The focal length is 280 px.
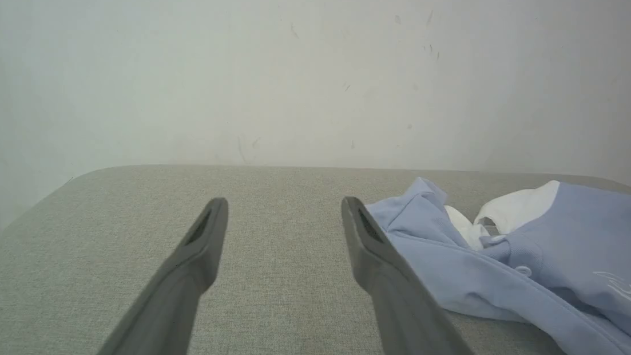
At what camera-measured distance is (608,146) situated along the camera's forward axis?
0.729m

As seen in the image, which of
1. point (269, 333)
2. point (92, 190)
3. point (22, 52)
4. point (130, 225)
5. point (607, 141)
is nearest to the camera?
point (269, 333)

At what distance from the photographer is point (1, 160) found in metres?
0.616

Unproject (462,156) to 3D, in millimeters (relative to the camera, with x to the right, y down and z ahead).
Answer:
(356, -52, 712)

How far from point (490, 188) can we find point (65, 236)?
60.0 cm

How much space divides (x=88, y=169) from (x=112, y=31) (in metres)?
0.341

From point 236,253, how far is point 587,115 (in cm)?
85.8

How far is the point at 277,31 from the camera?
54.2cm

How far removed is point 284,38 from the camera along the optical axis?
0.549 metres

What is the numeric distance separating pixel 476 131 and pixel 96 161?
909 millimetres

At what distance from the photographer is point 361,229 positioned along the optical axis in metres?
0.089

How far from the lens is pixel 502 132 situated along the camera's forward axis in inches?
27.15

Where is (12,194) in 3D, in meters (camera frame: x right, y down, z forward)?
(-0.801, 0.048, 0.665)

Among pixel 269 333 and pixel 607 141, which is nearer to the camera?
pixel 269 333

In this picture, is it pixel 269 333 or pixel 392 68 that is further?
pixel 392 68

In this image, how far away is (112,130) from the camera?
0.608m

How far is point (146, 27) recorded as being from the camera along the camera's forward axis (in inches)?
20.28

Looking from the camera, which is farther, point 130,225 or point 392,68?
point 392,68

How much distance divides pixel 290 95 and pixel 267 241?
0.387 m

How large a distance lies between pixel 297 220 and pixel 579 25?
0.725 metres

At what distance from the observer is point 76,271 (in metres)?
0.261

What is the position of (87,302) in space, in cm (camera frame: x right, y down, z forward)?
(-20.0, 11.1, 23.3)

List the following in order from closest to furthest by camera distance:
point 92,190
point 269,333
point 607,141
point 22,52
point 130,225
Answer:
1. point 269,333
2. point 130,225
3. point 92,190
4. point 22,52
5. point 607,141
